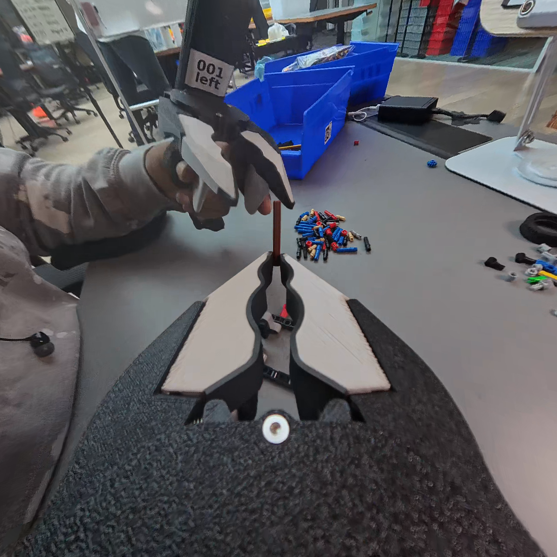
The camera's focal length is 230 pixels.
How far from the camera would you say pixel (319, 228) is?
A. 139.0 centimetres
B. 65.1 centimetres
C. 30.5 centimetres
D. 296.4 centimetres
C

Camera-to-pixel (155, 297) range?
A. 12.7 centimetres
B. 60.4 centimetres
C. 27.7 centimetres
C

What's the range from the camera to pixel (509, 54)?
A. 170.4 centimetres
B. 315.4 centimetres
B

Next: depth of pixel (298, 13) minus depth of pixel (341, 61).
A. 276.6 centimetres
B. 597.5 centimetres
A

So how far away from us is pixel (298, 45) in this picture?
A. 205.2 centimetres
B. 425.8 centimetres
C. 883.3 centimetres
A

How much distance separates the camera from pixel (293, 224)?
A. 33.2 centimetres
B. 21.4 centimetres
C. 13.8 centimetres
D. 51.7 centimetres
A

What is the distance between pixel (298, 13) and pixel (341, 61), measured point to point?
A. 762.4 centimetres
B. 426.9 centimetres
B

